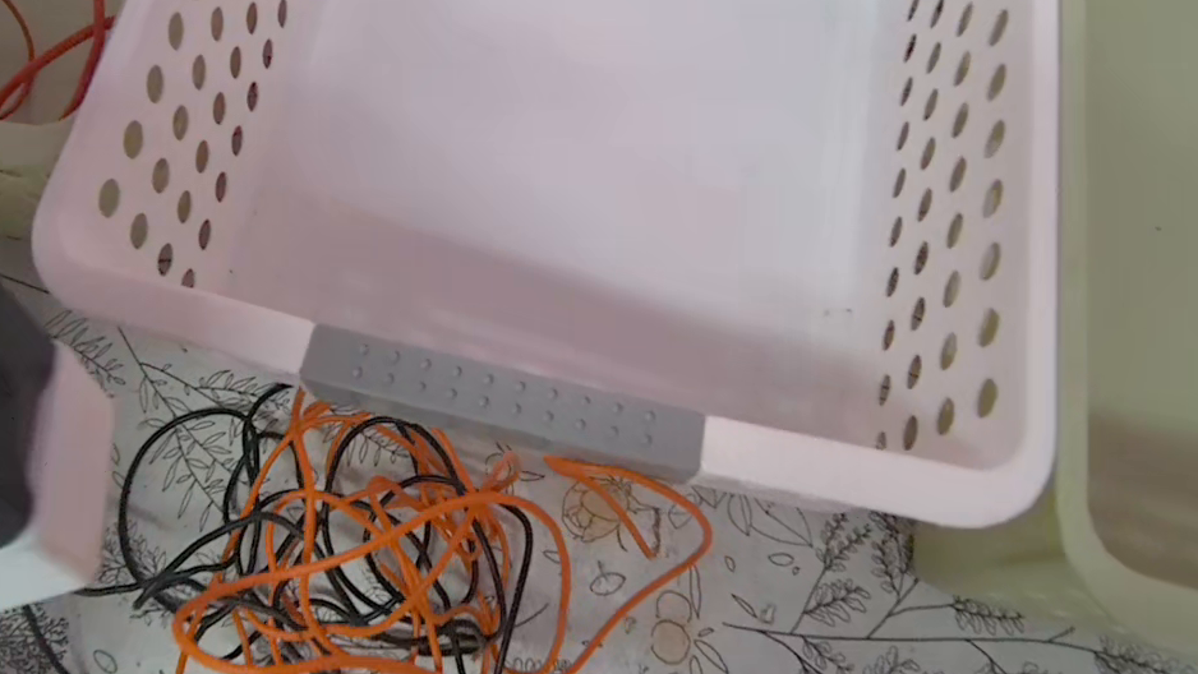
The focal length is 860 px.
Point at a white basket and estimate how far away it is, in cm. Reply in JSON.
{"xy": [565, 128], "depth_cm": 28.1}
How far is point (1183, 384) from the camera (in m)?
0.247
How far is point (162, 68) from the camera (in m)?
0.210
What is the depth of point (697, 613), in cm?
23.4
